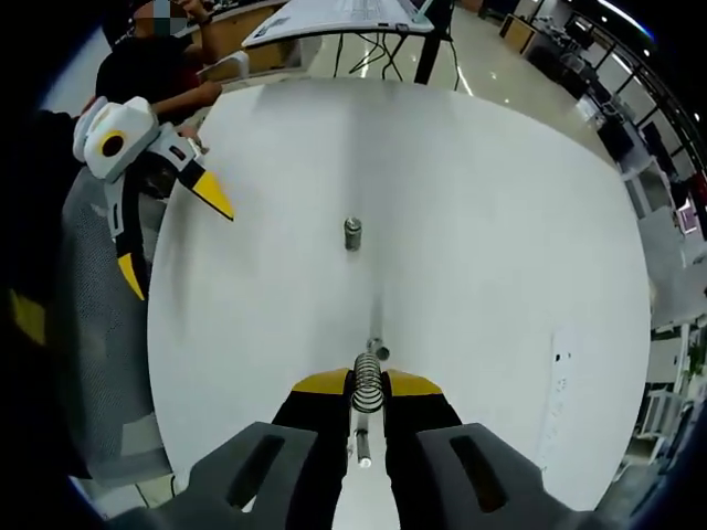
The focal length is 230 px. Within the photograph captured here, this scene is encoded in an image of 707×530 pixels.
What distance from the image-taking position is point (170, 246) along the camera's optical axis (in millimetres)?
237

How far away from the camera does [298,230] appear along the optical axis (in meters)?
0.25

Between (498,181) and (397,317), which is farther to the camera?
(498,181)

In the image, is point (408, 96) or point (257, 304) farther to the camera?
point (408, 96)

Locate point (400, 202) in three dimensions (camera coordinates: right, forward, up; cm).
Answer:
(4.4, 26.6, 8.0)

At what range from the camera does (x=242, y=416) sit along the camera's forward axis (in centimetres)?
19.9

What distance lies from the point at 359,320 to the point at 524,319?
210 millimetres

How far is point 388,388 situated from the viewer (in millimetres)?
93

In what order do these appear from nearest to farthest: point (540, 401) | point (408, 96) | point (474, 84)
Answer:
point (540, 401) → point (408, 96) → point (474, 84)

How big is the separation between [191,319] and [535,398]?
0.46 meters

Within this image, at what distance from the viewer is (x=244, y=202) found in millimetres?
256

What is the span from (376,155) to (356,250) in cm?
13.5

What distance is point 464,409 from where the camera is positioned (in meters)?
0.21

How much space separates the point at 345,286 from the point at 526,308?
232mm

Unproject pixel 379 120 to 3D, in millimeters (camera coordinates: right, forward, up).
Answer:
(25, 298, 222)

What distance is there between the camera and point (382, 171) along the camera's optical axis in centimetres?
27.5

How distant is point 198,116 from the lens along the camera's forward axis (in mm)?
465
